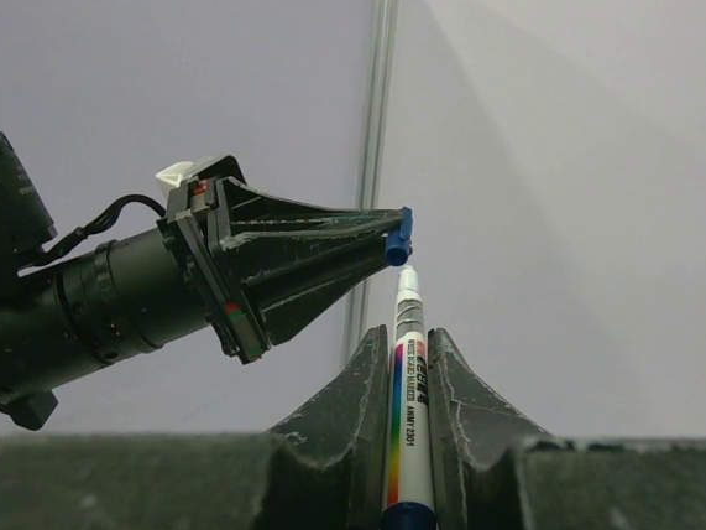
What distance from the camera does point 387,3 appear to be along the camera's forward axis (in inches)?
35.38

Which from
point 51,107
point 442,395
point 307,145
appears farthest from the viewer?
point 307,145

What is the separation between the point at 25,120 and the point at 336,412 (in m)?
0.64

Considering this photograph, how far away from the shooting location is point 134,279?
261 millimetres

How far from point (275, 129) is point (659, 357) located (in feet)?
2.09

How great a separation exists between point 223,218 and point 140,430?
0.59 metres

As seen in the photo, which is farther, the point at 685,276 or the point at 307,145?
the point at 307,145

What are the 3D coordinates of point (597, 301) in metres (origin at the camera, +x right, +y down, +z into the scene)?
(0.346, 0.051, 0.717)

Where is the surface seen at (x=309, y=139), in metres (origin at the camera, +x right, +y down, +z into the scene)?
(-0.066, -0.200, 0.873)

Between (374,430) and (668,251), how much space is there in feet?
2.32

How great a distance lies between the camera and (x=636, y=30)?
2.173 ft

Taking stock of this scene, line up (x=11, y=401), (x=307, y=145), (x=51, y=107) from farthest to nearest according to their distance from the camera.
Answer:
(x=307, y=145) → (x=51, y=107) → (x=11, y=401)

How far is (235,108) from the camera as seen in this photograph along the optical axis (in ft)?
2.53

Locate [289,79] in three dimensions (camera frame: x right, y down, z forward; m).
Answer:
(-0.092, -0.280, 0.831)

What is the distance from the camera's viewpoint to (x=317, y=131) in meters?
0.88

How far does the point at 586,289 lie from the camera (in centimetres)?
72.7

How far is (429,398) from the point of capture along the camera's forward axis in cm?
9.2

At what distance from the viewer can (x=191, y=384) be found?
2.611 feet

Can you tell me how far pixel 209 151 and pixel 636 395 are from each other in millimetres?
671

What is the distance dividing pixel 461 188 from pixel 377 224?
628 millimetres

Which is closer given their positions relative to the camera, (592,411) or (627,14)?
(627,14)

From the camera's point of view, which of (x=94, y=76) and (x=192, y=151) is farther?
(x=192, y=151)

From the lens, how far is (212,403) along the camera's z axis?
2.712 ft
